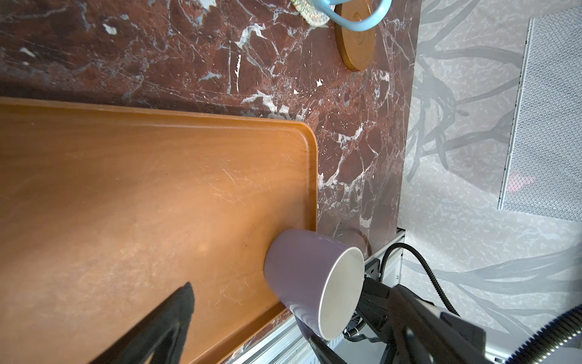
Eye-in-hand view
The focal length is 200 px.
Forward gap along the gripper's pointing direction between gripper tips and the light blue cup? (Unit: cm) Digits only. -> 16.7
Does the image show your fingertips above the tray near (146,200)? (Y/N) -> N
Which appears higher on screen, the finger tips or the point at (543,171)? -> the point at (543,171)
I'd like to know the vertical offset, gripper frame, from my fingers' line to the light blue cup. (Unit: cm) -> up by 12.6
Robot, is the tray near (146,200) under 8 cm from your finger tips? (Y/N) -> N
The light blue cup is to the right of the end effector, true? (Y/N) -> Y
